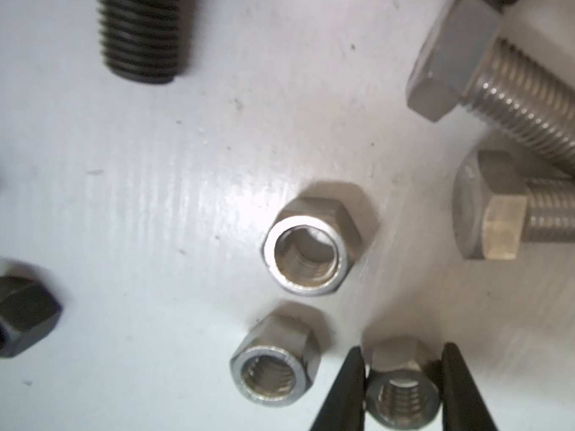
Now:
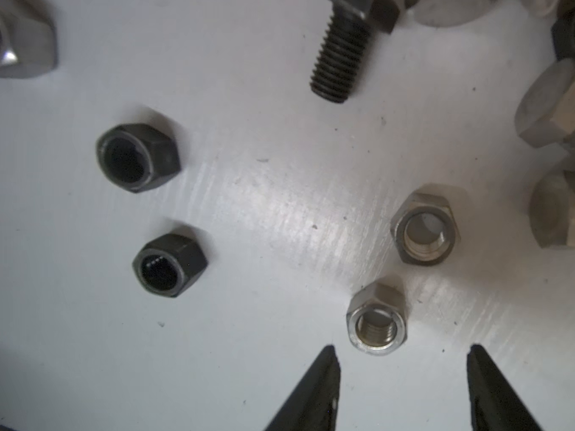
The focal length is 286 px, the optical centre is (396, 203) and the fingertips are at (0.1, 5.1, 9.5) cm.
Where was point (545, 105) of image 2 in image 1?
[425, 55]
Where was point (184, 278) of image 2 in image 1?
[14, 334]
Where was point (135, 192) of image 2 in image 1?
out of view
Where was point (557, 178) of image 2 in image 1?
[472, 162]
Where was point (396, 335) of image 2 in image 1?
[295, 382]
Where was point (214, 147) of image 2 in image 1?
[29, 161]
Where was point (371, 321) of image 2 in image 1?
[265, 364]
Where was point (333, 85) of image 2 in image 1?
[141, 60]
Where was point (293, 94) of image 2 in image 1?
[108, 78]
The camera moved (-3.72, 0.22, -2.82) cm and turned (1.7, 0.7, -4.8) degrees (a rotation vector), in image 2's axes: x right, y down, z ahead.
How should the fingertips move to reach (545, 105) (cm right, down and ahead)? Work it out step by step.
In image 1: (425, 55)
Lens distortion: small
With the camera's turn undone = (425, 55) rotated by (-1.7, -0.7, 4.8) degrees = (433, 69)
Shift in x = 433 − 545 = -112 px
Pixels from centre = 433 − 396 = 37 px
Depth = (focal length × move right − pixels from centre × move ahead) ÷ shift = (286 × (-3.72) − 37 × (-2.82)) ÷ (-112) = (-1063.92 − (-104.34)) ÷ (-112) = -959.58 ÷ (-112) = 8.6 cm
Right of the camera ≈ 4.4 cm
Down from the camera ≈ -2.7 cm
Offset = (right, down, depth) − fingertips = (4.4, -2.7, 8.6) − (0.1, 5.1, 9.5) = (4.3, -7.8, -0.9) cm
Between the fingers? no
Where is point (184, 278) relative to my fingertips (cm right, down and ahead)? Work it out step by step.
In image 1: (14, 334)
Lens distortion: small
With the camera's turn undone = (14, 334) rotated by (-1.7, -0.7, 4.8) degrees = (-11, 313)
Shift in x = -11 − 184 = -195 px
Pixels from centre = -11 − 396 = -407 px
Depth = (focal length × move right − pixels from centre × move ahead) ÷ shift = (286 × (-3.72) − (-407) × (-2.82)) ÷ (-195) = (-1063.92 − 1147.74) ÷ (-195) = -2211.66 ÷ (-195) = 11.3 cm
Right of the camera ≈ -8.4 cm
Down from the camera ≈ 2.8 cm
Offset = (right, down, depth) − fingertips = (-8.4, 2.8, 11.3) − (0.1, 5.1, 9.5) = (-8.5, -2.3, 1.8) cm
Between the fingers? no
